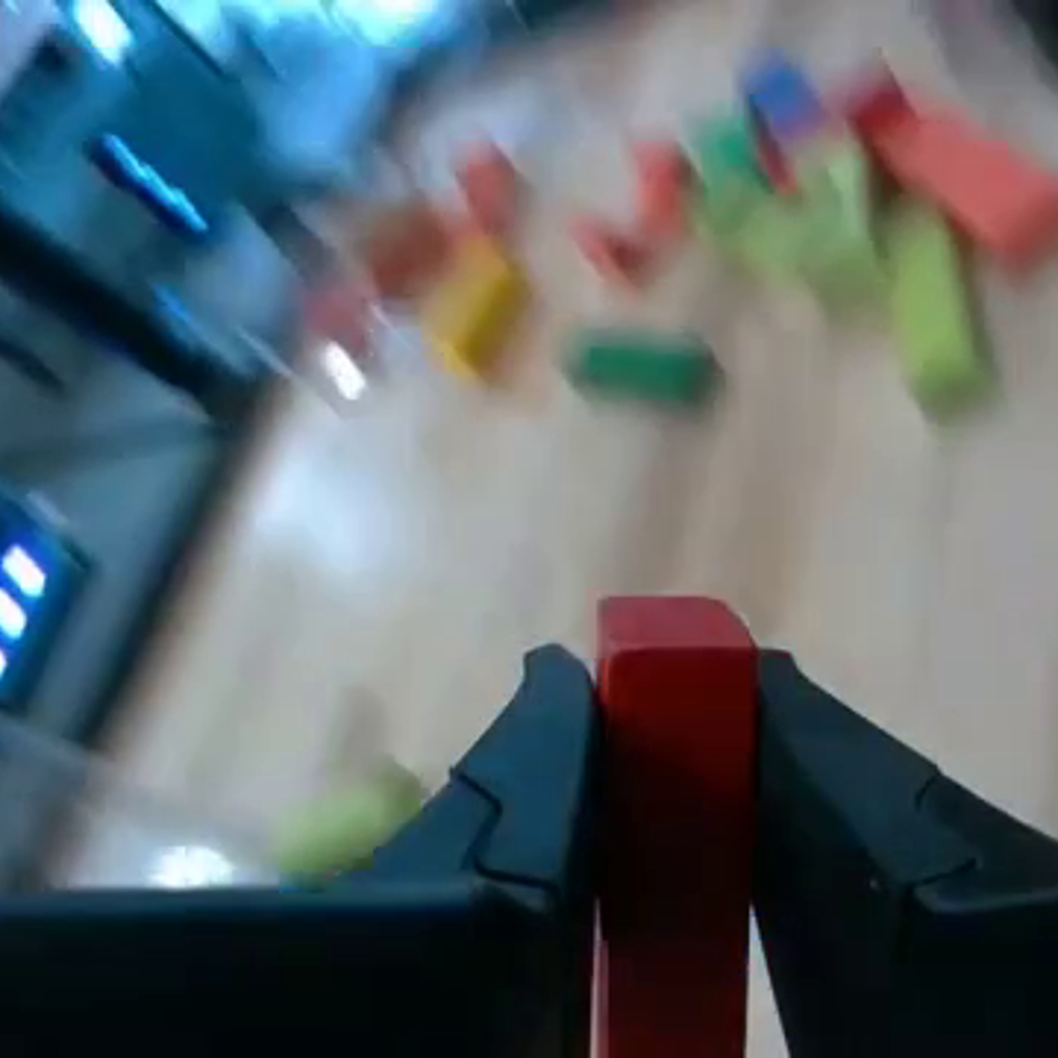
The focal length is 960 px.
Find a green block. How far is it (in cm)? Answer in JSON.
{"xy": [930, 295], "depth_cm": 33.2}
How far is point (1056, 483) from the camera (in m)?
0.289
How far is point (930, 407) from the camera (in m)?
0.328
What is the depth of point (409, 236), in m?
0.563
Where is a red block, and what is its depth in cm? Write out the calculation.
Location: (1003, 195)
Edges: (948, 215), (1004, 144)
Size in pixels = sqrt((1004 - 948)^2 + (215 - 144)^2) = 90 px
Physical size ≈ 3.3 cm
Depth = focal length * physical size / size in pixels = 960 * 3.3 / 90 = 35.2 cm
